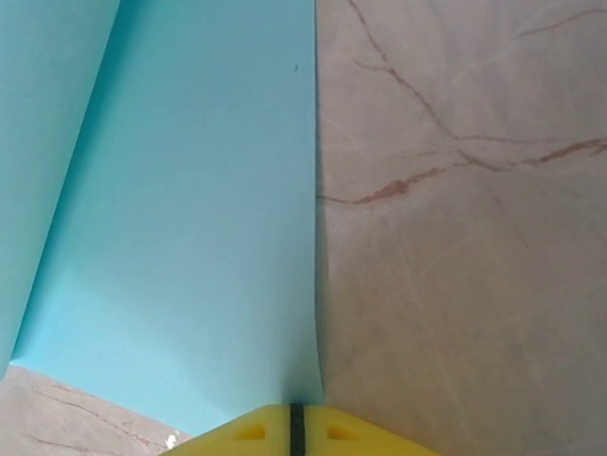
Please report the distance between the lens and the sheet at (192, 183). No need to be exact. I'd estimate 9 centimetres.
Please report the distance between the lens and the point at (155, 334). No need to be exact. I'd estimate 10 centimetres.
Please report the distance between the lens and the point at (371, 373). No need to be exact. I'd estimate 8 centimetres.
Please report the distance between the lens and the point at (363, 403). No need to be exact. I'd estimate 8 centimetres.
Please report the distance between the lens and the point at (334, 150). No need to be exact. I'd estimate 7 centimetres.
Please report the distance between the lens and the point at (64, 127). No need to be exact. I'd estimate 9 centimetres.
